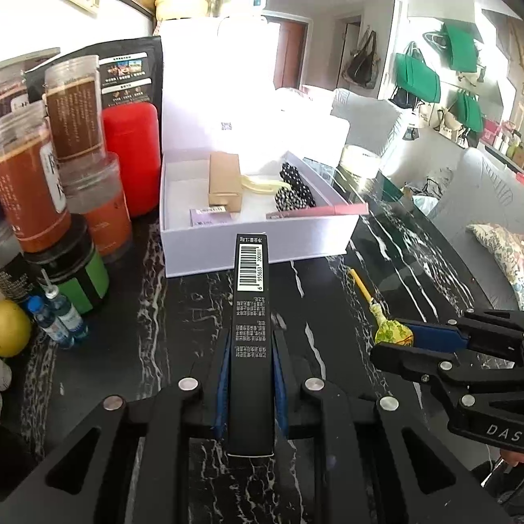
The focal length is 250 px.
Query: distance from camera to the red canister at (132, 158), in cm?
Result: 25.7 cm, roughly.
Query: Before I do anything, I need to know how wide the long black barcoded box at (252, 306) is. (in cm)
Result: I'd say 1.7 cm.
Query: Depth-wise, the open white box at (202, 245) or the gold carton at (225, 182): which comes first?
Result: Looks like the open white box.
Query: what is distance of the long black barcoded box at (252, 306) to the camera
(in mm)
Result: 116 mm from the camera.
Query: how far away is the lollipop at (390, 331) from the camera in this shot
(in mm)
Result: The lollipop at (390, 331) sits about 133 mm away.
